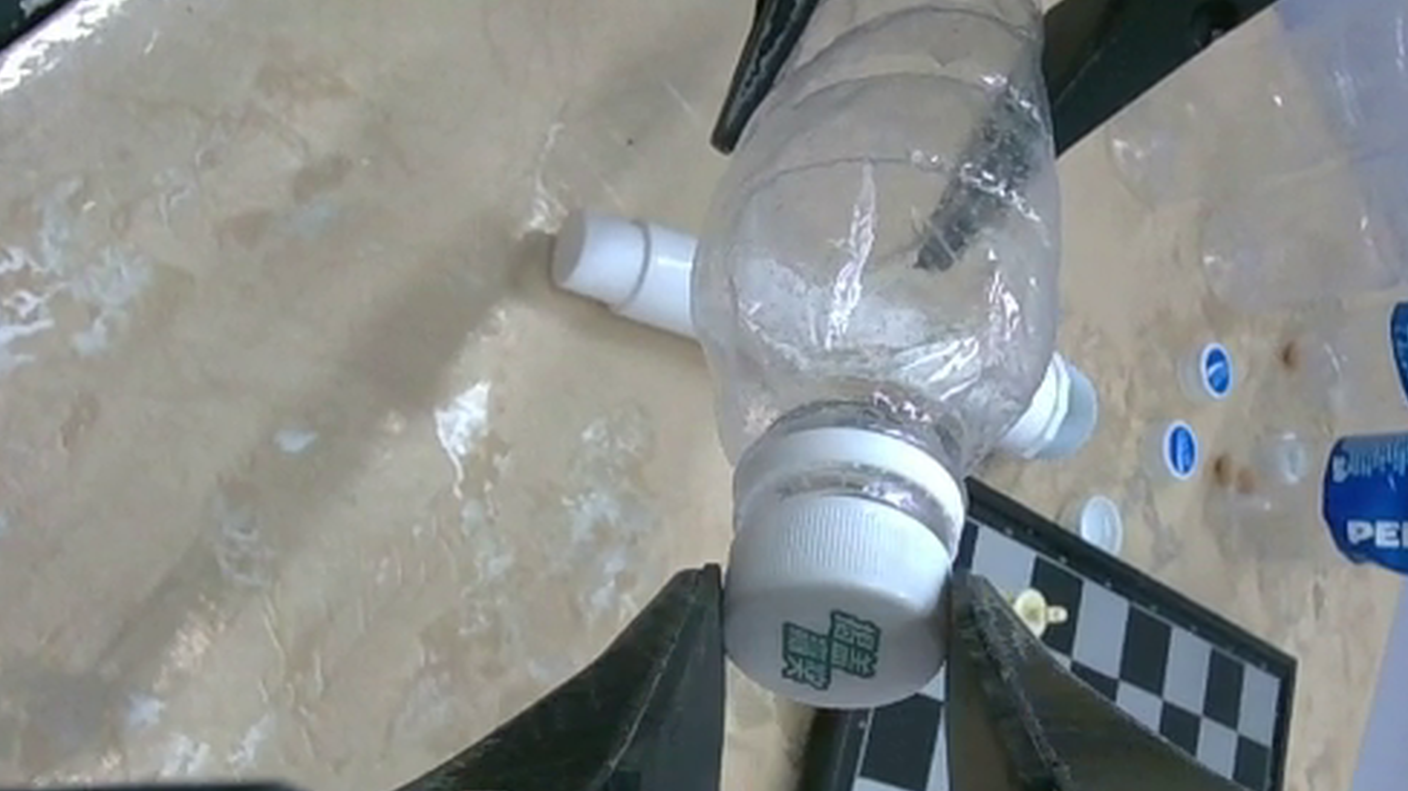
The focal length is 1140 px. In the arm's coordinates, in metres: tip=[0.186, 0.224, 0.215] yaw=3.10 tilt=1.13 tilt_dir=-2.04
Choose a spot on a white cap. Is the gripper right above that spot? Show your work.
White cap: at (838, 622)
Where the gripper would land: (834, 601)
Error right in the image ~ -0.007 m
Error up in the image ~ -0.002 m
Image right, in the arm's axes = (cos(yaw), sin(yaw)) = (cos(3.10), sin(3.10)) = (-0.999, 0.042)
Image up, in the arm's axes = (-sin(yaw), cos(yaw)) = (-0.042, -0.999)
Move = error right * image right + error up * image up = -0.007 * (-0.999, 0.042) + (-0.002) * (-0.042, -0.999) = (0.007, 0.002) m
Target = tip + move = (0.186, 0.224) + (0.007, 0.002) = (0.193, 0.226) m
Length of the move = sqrt(0.007**2 + 0.002**2) = 0.007 m
Lined up (within 0.02 m)? 0.007 < 0.02, so yes
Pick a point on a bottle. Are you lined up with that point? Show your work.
Bottle: at (875, 261)
Where the gripper would land: (834, 601)
Error right in the image ~ 0.008 m
Error up in the image ~ 0.046 m
Image right, in the arm's axes = (cos(yaw), sin(yaw)) = (cos(3.10), sin(3.10)) = (-0.999, 0.042)
Image up, in the arm's axes = (-sin(yaw), cos(yaw)) = (-0.042, -0.999)
Move = error right * image right + error up * image up = 0.008 * (-0.999, 0.042) + 0.046 * (-0.042, -0.999) = (-0.010, -0.046) m
Target = tip + move = (0.186, 0.224) + (-0.010, -0.046) = (0.176, 0.178) m
Length of the move = sqrt((-0.010)**2 + (-0.046)**2) = 0.047 m
Lined up (within 0.02 m)? 0.047 >= 0.02, so no
